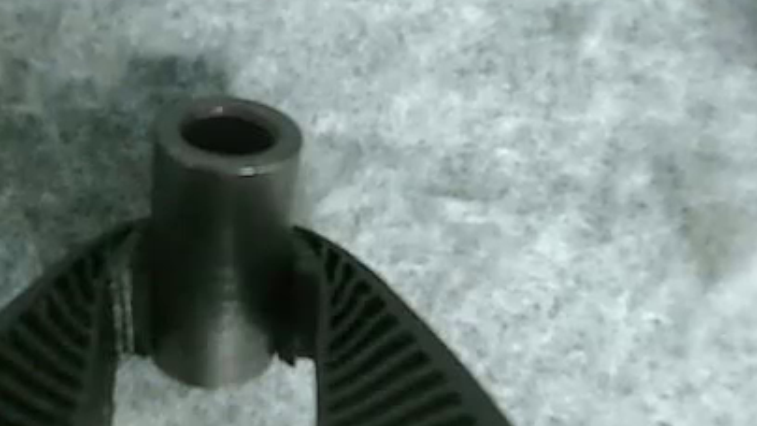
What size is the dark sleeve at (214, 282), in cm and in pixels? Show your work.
True size ~ 3.7 cm
Edge pixels: (214, 98), (214, 387)
Size in pixels = 387 - 98 = 289 px
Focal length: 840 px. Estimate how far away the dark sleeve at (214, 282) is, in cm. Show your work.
Distance from the camera = focal length * true size / size in pixels = 840 * 3.7 / 289 = 10.8 cm
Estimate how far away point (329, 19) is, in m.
0.121
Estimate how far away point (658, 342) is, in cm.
12.2
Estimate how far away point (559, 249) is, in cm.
12.2
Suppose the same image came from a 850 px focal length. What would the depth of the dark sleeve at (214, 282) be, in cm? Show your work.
Distance from the camera = focal length * true size / size in pixels = 850 * 3.7 / 289 = 10.9 cm
